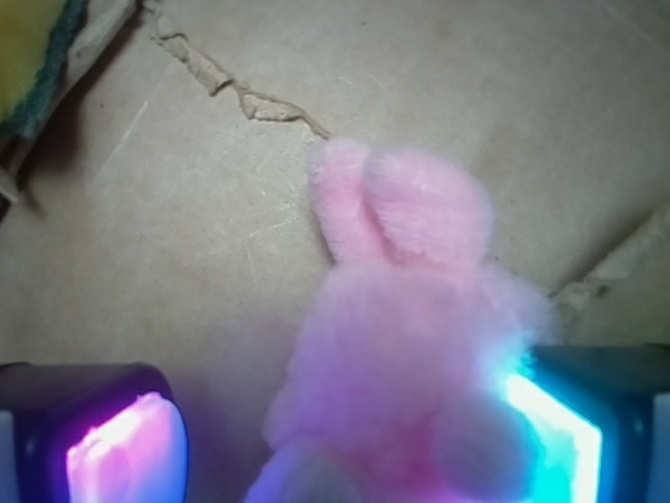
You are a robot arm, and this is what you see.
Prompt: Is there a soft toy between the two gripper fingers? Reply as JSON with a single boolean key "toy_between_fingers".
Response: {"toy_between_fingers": true}

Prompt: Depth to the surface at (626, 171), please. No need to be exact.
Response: Looks like 82 millimeters.

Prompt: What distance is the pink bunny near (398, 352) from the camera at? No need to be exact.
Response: Looks like 71 millimeters.

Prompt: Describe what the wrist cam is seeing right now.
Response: A fuzzy pink plush with two long ears, like a bunny, lies on a brown cardboard-like surface with torn, ragged creases. Two dark gripper fingers with glowing lights come in at the bottom left and right, on either side of the plush. Part of something yellow and green shows in the top left corner.

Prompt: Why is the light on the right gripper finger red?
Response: It isn't red, the right finger is glowing cyan.

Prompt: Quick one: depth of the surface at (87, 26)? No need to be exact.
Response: It's about 79 millimeters away.

